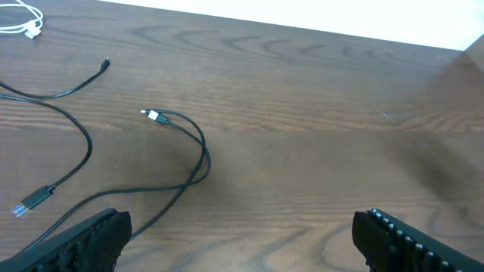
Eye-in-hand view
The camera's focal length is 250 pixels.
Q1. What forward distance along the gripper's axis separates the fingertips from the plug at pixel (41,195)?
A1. About 17.3 cm

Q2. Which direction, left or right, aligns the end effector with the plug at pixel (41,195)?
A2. Left

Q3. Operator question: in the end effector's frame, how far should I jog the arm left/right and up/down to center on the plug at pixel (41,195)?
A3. 25.8 cm left; 13.2 cm down

